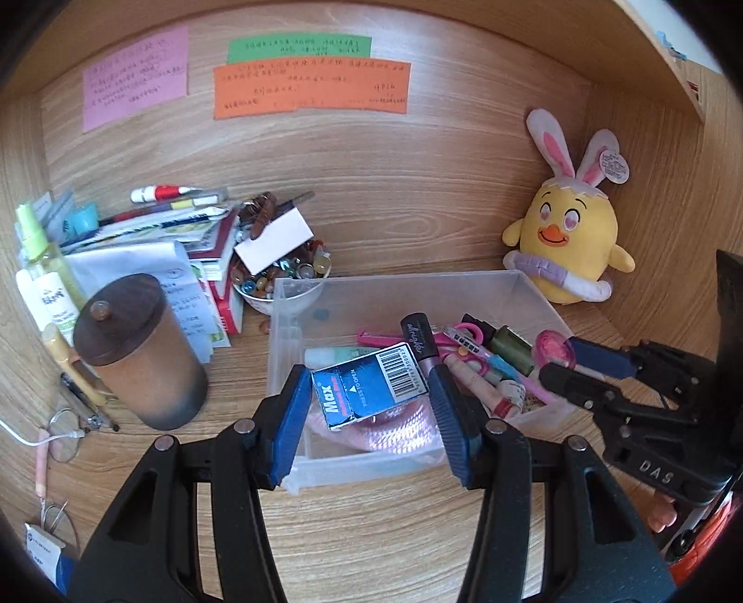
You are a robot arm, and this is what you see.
Of the plush chick at (566, 235) and the blue packet at (360, 388), nearest the camera position is the blue packet.
Measured from the camera, the brown canister at (127, 333) is 132 mm away.
The actual length of the blue packet at (360, 388) is close to 46 mm.
